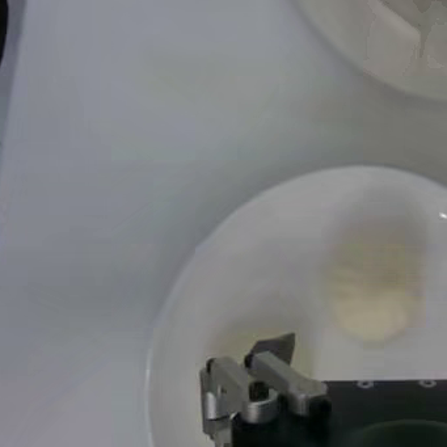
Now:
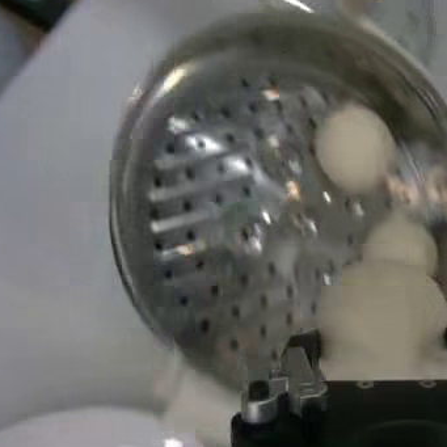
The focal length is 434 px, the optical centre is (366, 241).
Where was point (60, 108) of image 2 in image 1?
out of view
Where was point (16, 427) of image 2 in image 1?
[255, 208]
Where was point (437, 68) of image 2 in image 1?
out of view
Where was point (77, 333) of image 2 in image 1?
[270, 101]
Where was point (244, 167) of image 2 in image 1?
out of view
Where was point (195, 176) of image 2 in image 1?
out of view
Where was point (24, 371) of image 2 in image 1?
[232, 155]
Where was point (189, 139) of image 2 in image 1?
out of view
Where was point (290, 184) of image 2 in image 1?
out of view
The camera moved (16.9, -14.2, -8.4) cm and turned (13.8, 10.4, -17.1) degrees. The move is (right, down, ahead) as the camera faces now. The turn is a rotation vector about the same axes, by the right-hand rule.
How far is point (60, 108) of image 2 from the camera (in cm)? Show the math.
Same point in image 1: out of view, so can't triangulate
Depth by eye ≈ 42.7 cm
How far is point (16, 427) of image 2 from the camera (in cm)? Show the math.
Same point in image 1: (255, 208)
Lens distortion: too large to triangulate
Depth by eye ≈ 36.5 cm
